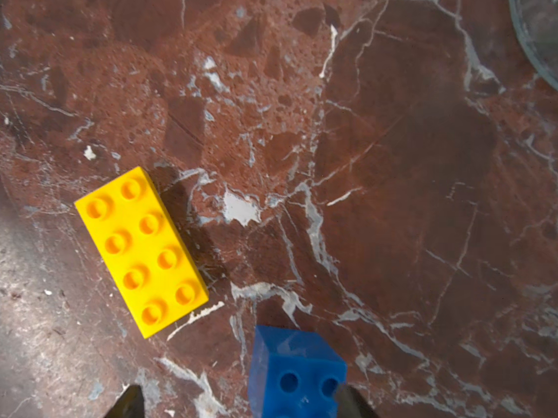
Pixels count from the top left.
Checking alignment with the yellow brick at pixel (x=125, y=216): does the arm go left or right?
I'm going with left.
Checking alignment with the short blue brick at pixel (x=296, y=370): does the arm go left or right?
I'm going with right.
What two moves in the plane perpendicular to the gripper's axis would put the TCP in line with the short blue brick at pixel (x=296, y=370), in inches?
The gripper should go 0.9in right and 0.9in down.
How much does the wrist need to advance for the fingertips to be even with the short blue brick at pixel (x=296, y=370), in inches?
Still 1.1in.
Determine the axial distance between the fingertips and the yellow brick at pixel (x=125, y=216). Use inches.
2.6in.
